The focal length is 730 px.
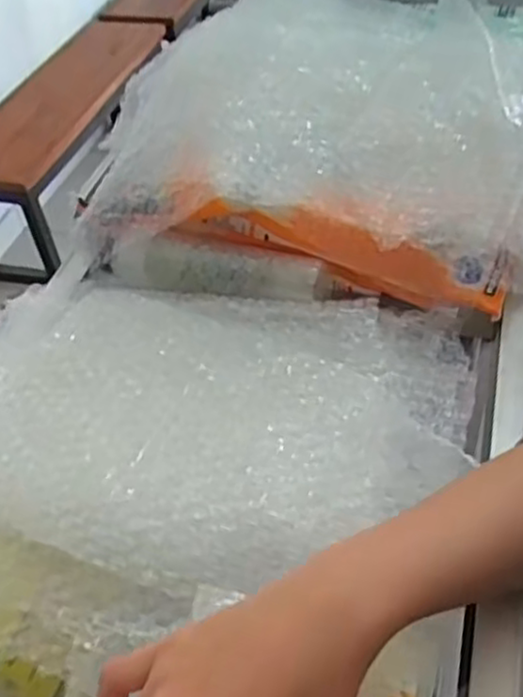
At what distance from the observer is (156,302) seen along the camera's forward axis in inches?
21.24

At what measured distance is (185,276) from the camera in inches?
22.21

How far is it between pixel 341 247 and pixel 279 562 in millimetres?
236

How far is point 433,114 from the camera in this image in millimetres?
560

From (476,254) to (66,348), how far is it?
298 mm

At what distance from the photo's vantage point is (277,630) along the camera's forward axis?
11.58 inches

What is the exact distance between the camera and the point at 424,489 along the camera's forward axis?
413 millimetres

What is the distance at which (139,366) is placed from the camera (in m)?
0.505

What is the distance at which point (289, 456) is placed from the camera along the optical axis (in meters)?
0.436

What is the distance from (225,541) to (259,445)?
0.065m

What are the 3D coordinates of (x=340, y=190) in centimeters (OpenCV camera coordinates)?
(5.8, -11.5, 52.8)

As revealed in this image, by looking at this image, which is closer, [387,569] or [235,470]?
[387,569]

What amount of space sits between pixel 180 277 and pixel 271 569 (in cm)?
25.8

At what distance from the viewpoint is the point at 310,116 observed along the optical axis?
0.570m

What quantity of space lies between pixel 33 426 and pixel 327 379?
0.632 ft

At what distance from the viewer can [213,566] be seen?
397 millimetres

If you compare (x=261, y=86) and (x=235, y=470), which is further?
(x=261, y=86)

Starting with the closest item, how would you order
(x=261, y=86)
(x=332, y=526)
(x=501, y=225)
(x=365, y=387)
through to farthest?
(x=332, y=526), (x=365, y=387), (x=501, y=225), (x=261, y=86)

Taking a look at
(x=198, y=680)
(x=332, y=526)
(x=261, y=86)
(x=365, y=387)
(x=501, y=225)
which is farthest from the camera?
(x=261, y=86)

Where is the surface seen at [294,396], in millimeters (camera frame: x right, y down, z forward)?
(22, 31, 470)

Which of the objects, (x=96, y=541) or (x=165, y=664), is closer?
(x=165, y=664)

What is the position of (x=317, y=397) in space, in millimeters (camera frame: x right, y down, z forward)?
(36, 32, 467)

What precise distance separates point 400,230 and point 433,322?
0.071 metres
